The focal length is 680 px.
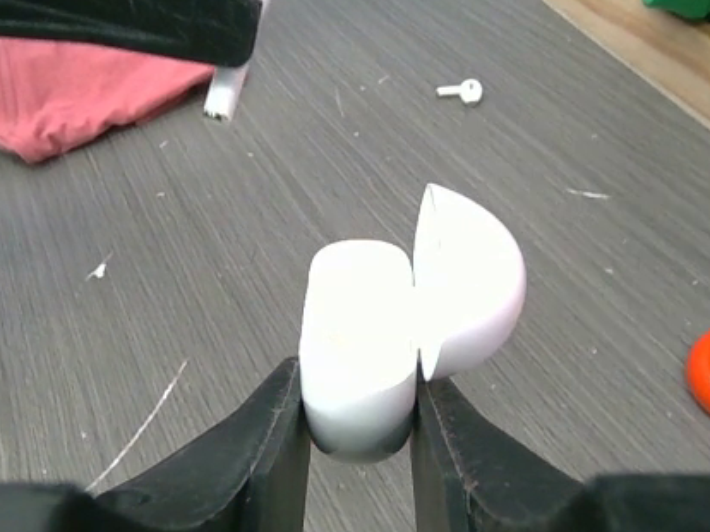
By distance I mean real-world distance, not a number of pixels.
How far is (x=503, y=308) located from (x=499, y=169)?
1.062ft

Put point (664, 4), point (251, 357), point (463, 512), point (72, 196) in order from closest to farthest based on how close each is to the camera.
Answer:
point (463, 512)
point (251, 357)
point (664, 4)
point (72, 196)

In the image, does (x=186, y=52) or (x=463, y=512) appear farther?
(x=186, y=52)

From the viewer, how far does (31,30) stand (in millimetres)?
116

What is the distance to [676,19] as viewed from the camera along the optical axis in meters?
0.41

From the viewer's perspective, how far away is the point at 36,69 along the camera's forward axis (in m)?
0.51

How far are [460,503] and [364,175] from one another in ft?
1.21

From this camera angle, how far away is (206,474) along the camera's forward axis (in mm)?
84

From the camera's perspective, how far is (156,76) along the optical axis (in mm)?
509

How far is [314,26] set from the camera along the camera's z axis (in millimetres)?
573

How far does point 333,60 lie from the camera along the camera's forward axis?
532 millimetres

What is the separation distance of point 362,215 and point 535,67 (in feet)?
0.62

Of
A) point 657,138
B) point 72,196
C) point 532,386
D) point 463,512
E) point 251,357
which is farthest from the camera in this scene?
point 72,196

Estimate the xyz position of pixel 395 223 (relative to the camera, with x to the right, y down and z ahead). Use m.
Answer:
(0.024, -0.024, 0.396)

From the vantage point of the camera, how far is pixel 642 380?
1.001 ft

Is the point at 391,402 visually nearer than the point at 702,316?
Yes

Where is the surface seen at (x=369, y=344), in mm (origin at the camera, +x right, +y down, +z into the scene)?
(3, 13, 113)

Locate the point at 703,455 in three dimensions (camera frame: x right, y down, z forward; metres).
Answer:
(0.148, 0.080, 0.276)

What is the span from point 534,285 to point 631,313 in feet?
0.17

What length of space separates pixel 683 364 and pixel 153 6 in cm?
28.2

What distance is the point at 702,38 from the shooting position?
0.40 m

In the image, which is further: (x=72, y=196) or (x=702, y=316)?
(x=72, y=196)

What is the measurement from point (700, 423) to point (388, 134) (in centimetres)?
26.5
